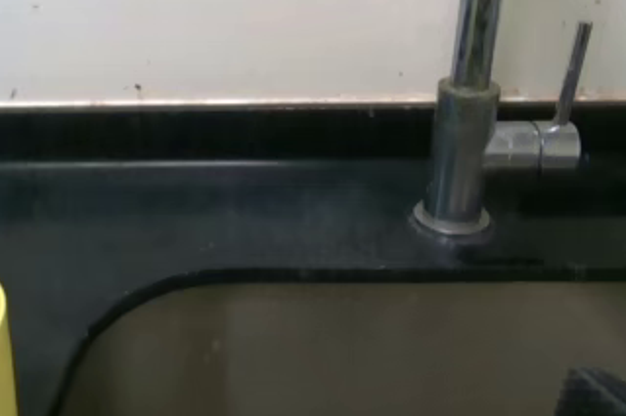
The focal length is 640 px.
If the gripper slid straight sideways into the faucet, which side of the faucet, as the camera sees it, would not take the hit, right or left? right
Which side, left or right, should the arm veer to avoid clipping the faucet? left
